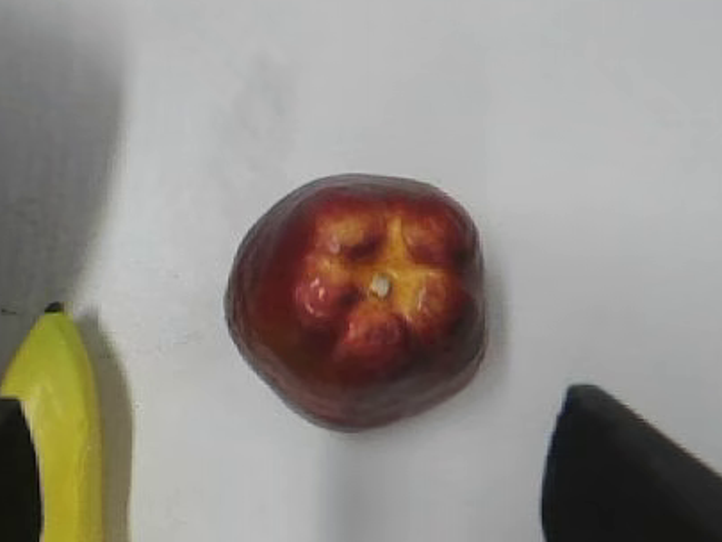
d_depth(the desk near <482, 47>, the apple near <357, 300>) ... 0.078 m
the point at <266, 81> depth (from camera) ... 0.264 m
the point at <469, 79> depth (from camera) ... 0.268 m
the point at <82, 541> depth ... 0.230 m
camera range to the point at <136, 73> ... 0.262 m
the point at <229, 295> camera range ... 0.242 m
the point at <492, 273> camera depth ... 0.264 m
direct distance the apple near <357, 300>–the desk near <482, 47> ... 0.114 m
